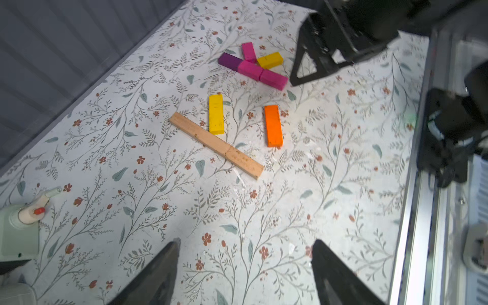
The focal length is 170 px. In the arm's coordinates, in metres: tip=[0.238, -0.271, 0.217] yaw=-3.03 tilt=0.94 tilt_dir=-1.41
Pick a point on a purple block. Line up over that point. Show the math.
Purple block: pixel (229, 61)
Going straight down, the gripper lands at: (251, 245)
Offset right in the image ≈ -0.048 m
Offset up in the image ≈ 0.379 m
Image right, in the arm's axes = (cos(yaw), sin(yaw)) = (cos(-3.03), sin(-3.03)) = (-0.994, -0.111)
Image up, in the arm's axes = (-sin(yaw), cos(yaw)) = (0.111, -0.994)
Move = offset right × image right + offset up × image up = -0.048 × (-0.994, -0.111) + 0.379 × (0.111, -0.994) = (0.090, -0.371) m
Goal = tip + move = (0.238, -0.271) + (0.090, -0.371) = (0.328, -0.642) m
Distance to move = √(0.090² + (-0.371)²) = 0.382 m
Lined up before the move (within 0.02 m)? 0.382 ≥ 0.02, so no
